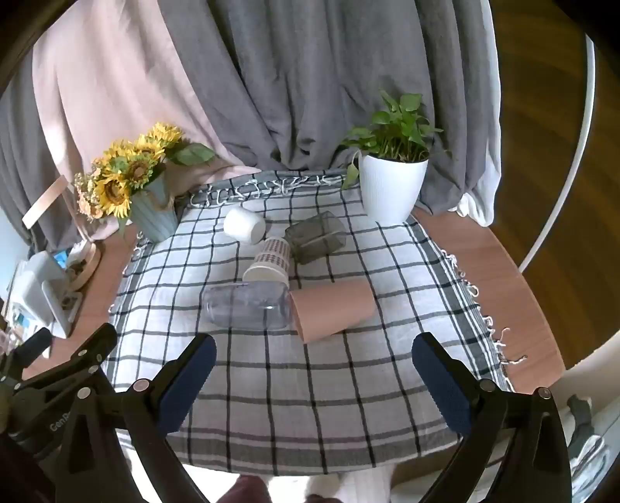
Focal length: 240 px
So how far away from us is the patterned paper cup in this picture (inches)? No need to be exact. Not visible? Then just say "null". The camera is 14 in from the patterned paper cup.
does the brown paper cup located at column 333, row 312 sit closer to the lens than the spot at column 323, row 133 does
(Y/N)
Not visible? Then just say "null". Y
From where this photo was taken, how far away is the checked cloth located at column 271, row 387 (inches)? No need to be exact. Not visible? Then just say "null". I'd estimate 11 in.
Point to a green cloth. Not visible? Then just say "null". null
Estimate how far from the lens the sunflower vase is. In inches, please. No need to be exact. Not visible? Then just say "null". Roughly 18 in from the viewpoint.
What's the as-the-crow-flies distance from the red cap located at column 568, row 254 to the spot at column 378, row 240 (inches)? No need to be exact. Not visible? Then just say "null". null
